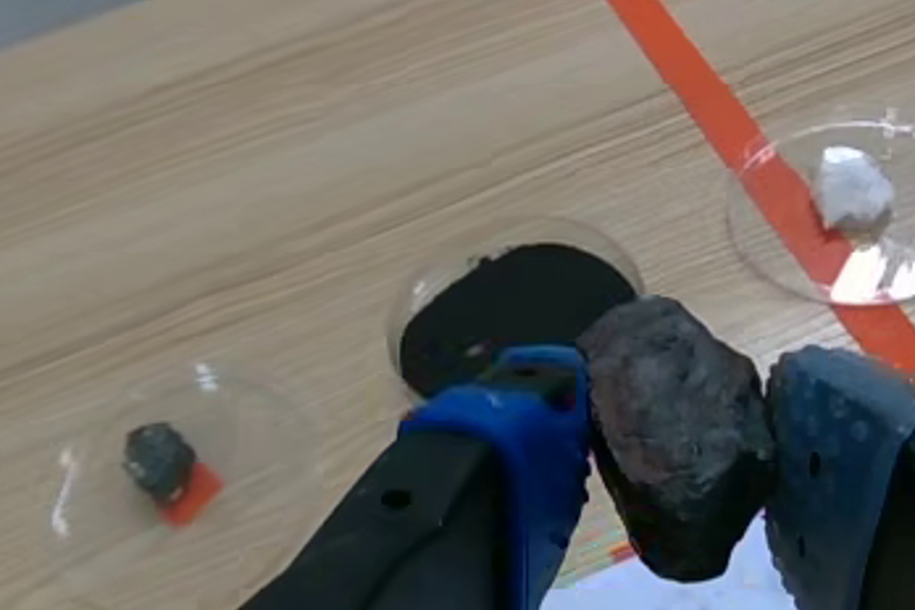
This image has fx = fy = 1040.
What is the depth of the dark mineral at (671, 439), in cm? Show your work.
Real size ≈ 2.2 cm
Edge pixels: (598, 454), (766, 420)
Apparent size = √((766 - 598)² + (454 - 420)²) = 171 px
Distance = focal length · real size / apparent size = 1040 · 2.2 / 171 = 13.4 cm
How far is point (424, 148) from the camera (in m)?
0.422
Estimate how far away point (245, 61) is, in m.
0.472
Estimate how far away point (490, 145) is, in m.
0.418
